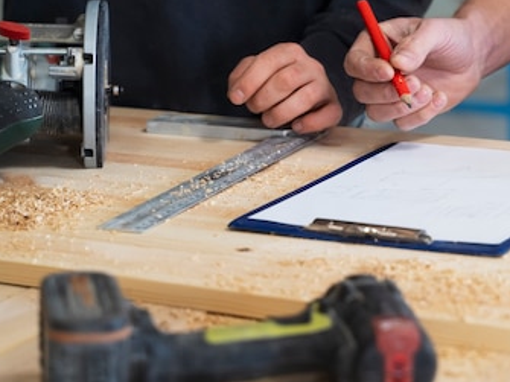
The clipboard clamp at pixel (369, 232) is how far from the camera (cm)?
155.6
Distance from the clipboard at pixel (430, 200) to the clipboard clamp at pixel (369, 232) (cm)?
10.6
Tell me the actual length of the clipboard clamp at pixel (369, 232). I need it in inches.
3.8
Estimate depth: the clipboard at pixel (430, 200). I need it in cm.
164.8
